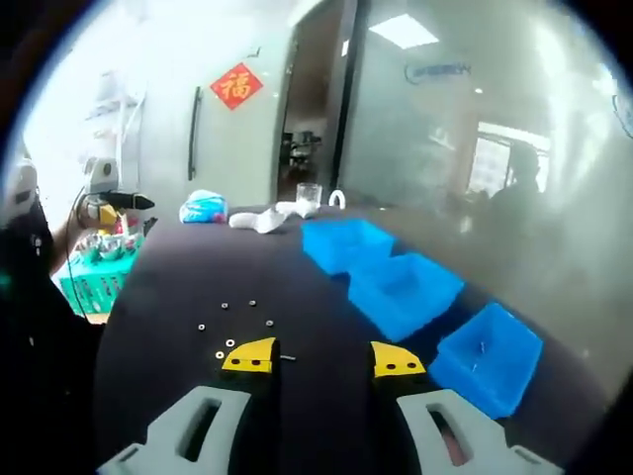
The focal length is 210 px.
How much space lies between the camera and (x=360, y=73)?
24.93 inches

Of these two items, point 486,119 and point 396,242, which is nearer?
point 486,119

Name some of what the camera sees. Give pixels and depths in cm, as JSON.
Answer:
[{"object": "red paper door ornament", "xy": [237, 85], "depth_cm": 117.4}]

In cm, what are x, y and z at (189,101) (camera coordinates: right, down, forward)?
(-107.5, -110.4, 107.4)

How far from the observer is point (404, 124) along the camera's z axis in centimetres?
53.0

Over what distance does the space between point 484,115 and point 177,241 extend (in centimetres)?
75.5

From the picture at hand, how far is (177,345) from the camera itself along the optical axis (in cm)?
17.2

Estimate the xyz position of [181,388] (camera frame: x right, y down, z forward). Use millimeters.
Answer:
(-142, 140, 129)

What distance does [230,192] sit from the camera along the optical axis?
1.56 meters

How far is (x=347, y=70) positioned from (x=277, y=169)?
3.592ft

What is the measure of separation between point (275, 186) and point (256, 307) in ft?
5.14

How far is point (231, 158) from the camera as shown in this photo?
1.45m

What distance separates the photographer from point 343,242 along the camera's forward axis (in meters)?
0.47

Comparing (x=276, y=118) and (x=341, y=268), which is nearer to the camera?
(x=341, y=268)

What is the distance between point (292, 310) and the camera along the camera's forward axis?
0.27 meters

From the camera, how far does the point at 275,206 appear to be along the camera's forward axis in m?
0.70

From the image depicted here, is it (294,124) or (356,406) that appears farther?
(294,124)

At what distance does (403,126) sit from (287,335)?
2.040 feet
